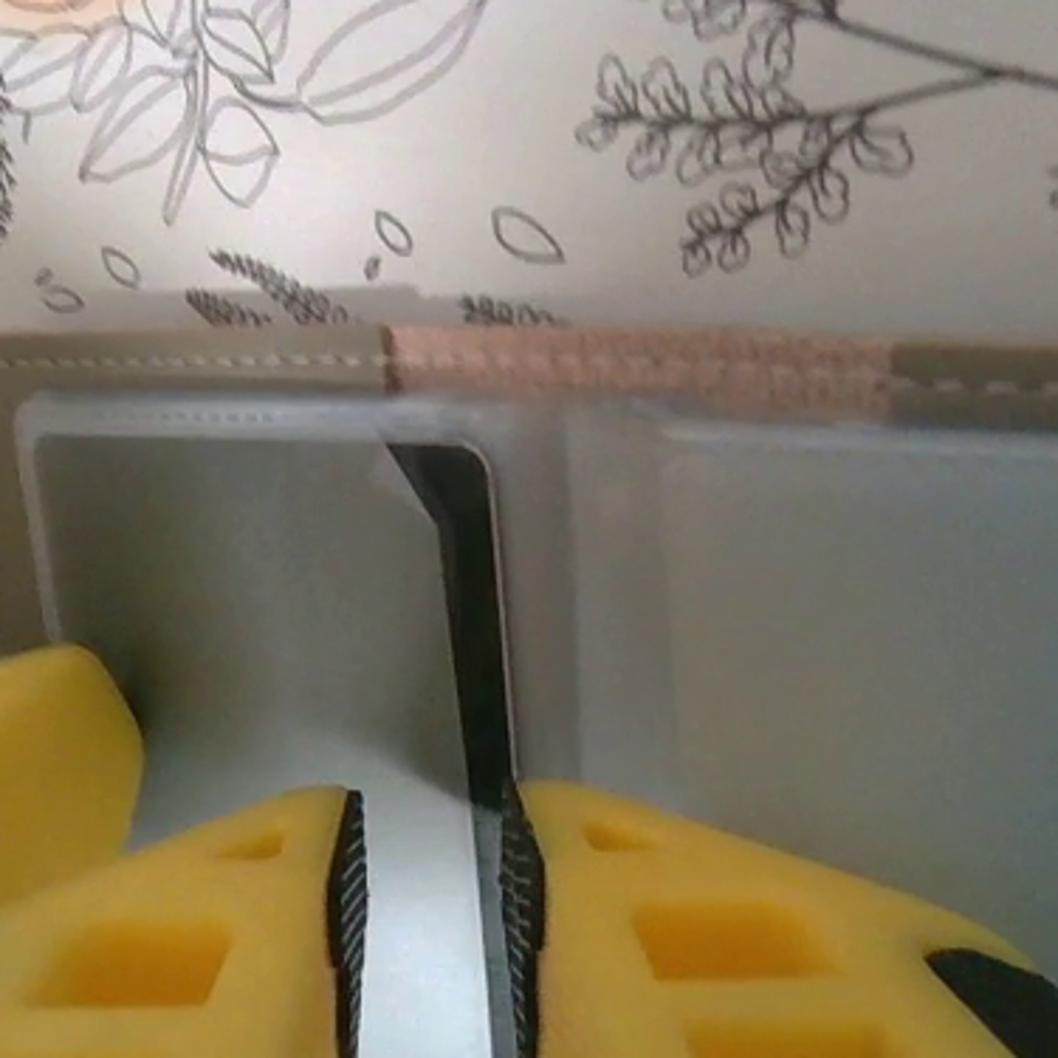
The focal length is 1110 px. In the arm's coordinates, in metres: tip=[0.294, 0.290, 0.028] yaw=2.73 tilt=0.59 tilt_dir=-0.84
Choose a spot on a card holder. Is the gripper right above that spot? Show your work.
Card holder: at (940, 619)
Spot straight below the gripper: (483, 785)
Offset right in the image ≈ 0.036 m
Offset up in the image ≈ 0.022 m
Image right, in the arm's axes = (cos(yaw), sin(yaw)) = (cos(2.73), sin(2.73)) = (-0.916, 0.400)
Image up, in the arm's axes = (-sin(yaw), cos(yaw)) = (-0.400, -0.916)
Move = offset right × image right + offset up × image up = 0.036 × (-0.916, 0.400) + 0.022 × (-0.400, -0.916) = (-0.042, -0.006) m
Target = tip + move = (0.294, 0.290) + (-0.042, -0.006) = (0.252, 0.284) m
Distance to move = √((-0.042)² + (-0.006)²) = 0.042 m
Lined up (within 0.02 m)? 0.042 ≥ 0.02, so no
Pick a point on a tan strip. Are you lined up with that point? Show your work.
Tan strip: at (754, 373)
Spot straight below the gripper: (483, 785)
Offset right in the image ≈ 0.021 m
Offset up in the image ≈ 0.039 m
Image right, in the arm's axes = (cos(yaw), sin(yaw)) = (cos(2.73), sin(2.73)) = (-0.916, 0.400)
Image up, in the arm's axes = (-sin(yaw), cos(yaw)) = (-0.400, -0.916)
Move = offset right × image right + offset up × image up = 0.021 × (-0.916, 0.400) + 0.039 × (-0.400, -0.916) = (-0.035, -0.027) m
Target = tip + move = (0.294, 0.290) + (-0.035, -0.027) = (0.259, 0.263) m
Distance to move = √((-0.035)² + (-0.027)²) = 0.044 m
Lined up (within 0.02 m)? 0.044 ≥ 0.02, so no
